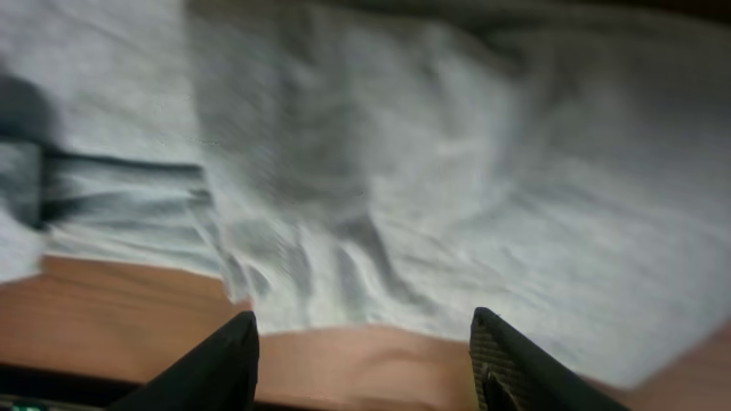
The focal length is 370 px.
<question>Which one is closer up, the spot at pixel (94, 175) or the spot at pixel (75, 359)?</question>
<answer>The spot at pixel (94, 175)</answer>
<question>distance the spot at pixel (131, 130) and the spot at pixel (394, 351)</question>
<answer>6.8 in</answer>
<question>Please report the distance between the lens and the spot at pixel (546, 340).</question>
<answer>6.6 in</answer>
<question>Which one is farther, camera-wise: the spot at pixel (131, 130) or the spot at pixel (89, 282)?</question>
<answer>The spot at pixel (89, 282)</answer>
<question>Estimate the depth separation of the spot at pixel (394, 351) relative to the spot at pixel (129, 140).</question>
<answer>3.0 in</answer>
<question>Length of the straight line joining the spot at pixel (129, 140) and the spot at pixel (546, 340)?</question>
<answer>7.6 in</answer>
